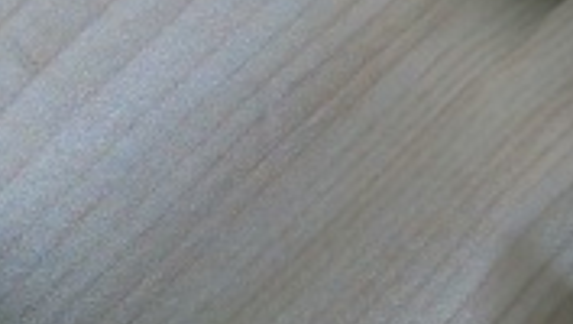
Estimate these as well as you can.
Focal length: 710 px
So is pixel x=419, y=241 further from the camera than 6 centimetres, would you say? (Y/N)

Y

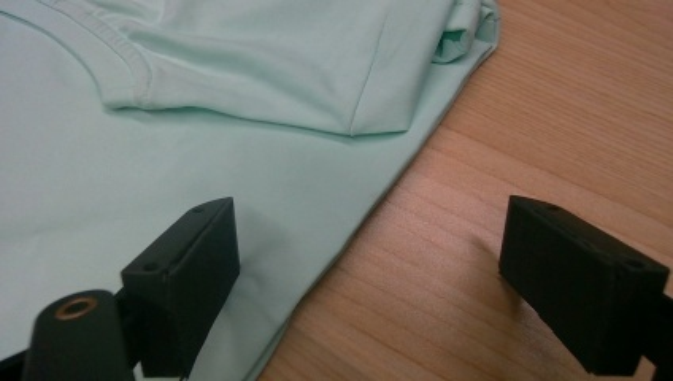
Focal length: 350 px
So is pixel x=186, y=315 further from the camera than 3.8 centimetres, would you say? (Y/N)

Y

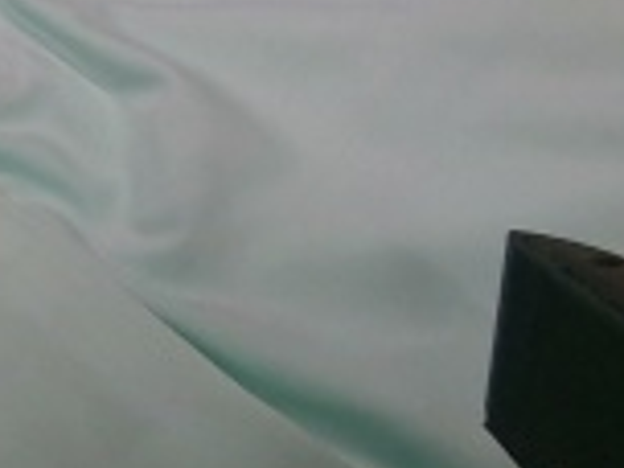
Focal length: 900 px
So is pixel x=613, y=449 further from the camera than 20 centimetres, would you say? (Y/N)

N

